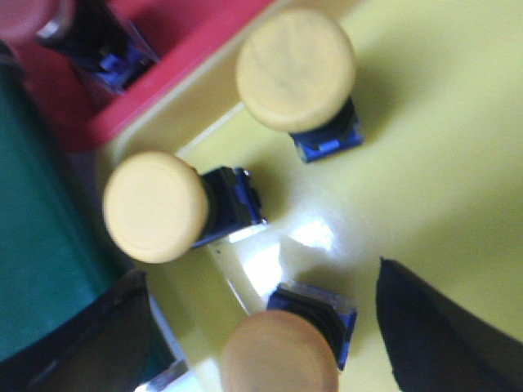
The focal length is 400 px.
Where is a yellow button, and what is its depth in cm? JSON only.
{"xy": [155, 198], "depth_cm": 13.8}
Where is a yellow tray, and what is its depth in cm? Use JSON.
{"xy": [427, 196], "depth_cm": 18.7}
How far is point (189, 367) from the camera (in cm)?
18.1
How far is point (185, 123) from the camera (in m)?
0.211
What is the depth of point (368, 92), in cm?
19.7
